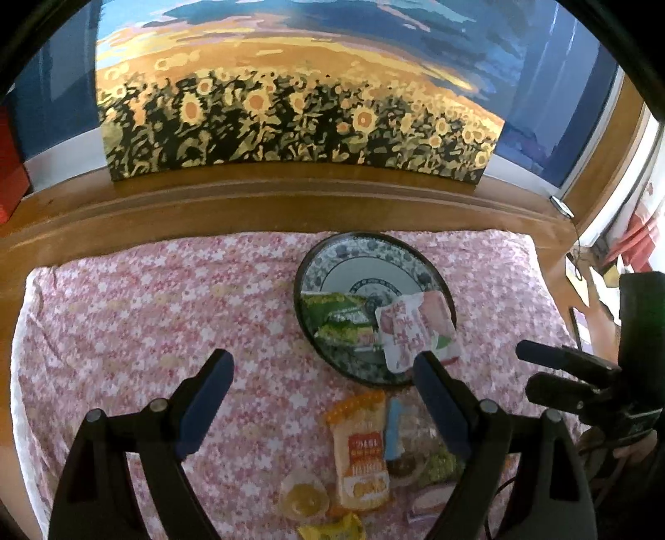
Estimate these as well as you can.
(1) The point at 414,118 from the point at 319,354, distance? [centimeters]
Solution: 26.9 cm
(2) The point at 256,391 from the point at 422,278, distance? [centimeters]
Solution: 21.7 cm
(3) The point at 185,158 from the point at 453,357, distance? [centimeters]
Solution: 31.7 cm
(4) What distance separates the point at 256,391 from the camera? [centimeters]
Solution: 18.7 cm
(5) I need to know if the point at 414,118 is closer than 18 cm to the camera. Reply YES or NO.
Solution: NO
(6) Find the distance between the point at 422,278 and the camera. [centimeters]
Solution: 28.3 cm
